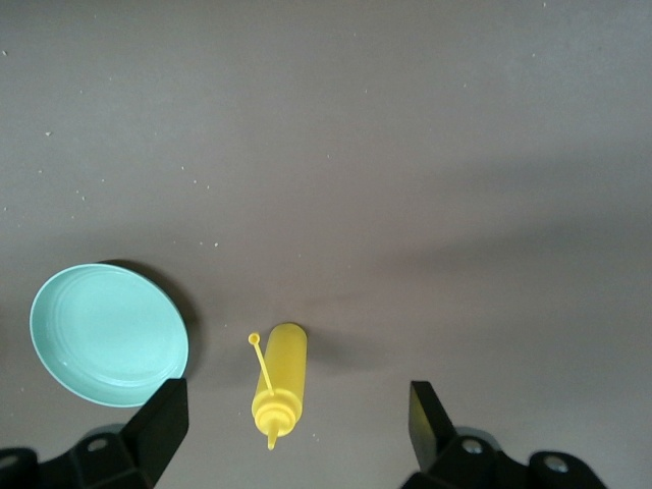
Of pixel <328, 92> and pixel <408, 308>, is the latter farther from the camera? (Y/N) Y
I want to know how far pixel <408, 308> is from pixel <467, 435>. 0.376m
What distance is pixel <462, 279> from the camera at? 0.468m
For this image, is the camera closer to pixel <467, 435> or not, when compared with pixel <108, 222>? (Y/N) Y
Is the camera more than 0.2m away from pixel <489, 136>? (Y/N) Y
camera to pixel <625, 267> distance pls 0.456m
